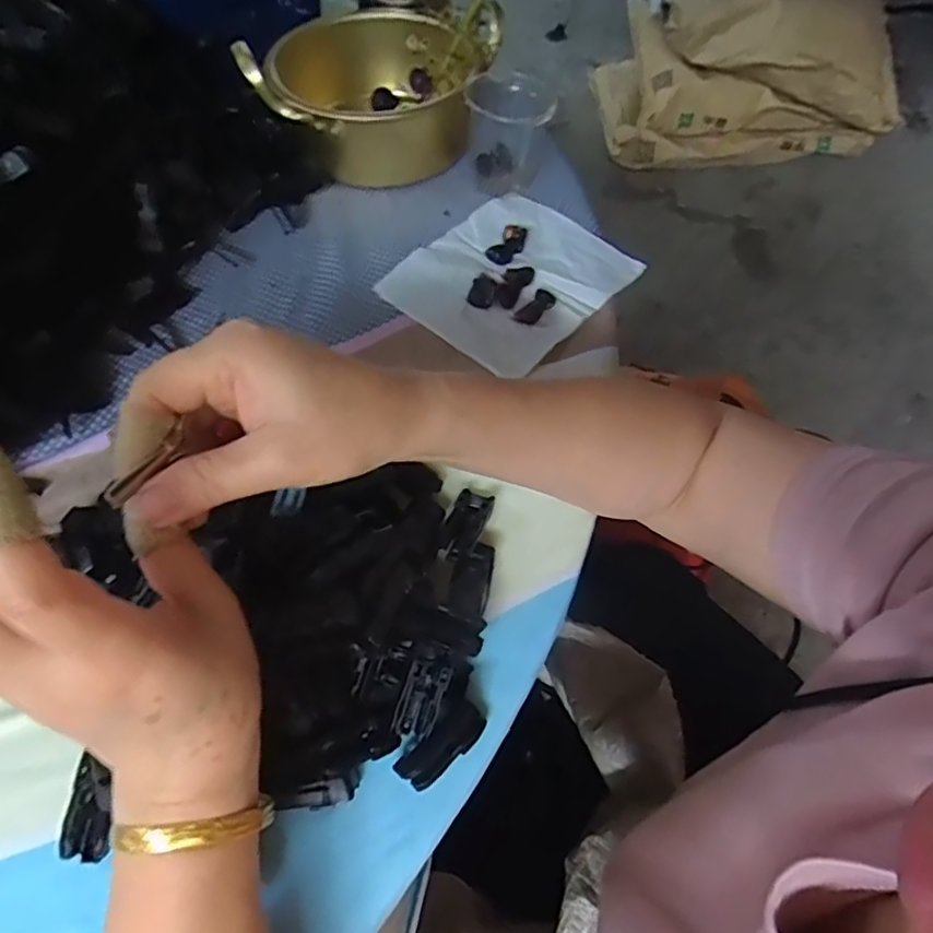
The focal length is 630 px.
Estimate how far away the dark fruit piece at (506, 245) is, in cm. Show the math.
Edges: (523, 226), (493, 263)
Real size ≈ 3.6 cm
Size in pixels = √((523 − 493)² + (263 − 226)²) = 48 px
Depth = focal length × real size ÷ size in pixels = 630 × 3.6 ÷ 48 = 47.2 cm
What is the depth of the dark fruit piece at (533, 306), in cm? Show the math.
Edges: (550, 292), (520, 323)
Real size ≈ 3.1 cm
Size in pixels = √((550 − 520)² + (323 − 292)²) = 43 px
Depth = focal length × real size ÷ size in pixels = 630 × 3.1 ÷ 43 = 45.4 cm
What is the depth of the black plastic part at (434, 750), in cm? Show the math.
Edges: (476, 706), (405, 779)
Real size ≈ 5.0 cm
Size in pixels = √((476 − 405)² + (779 − 706)²) = 102 px
Depth = focal length × real size ÷ size in pixels = 630 × 5.0 ÷ 102 = 30.9 cm
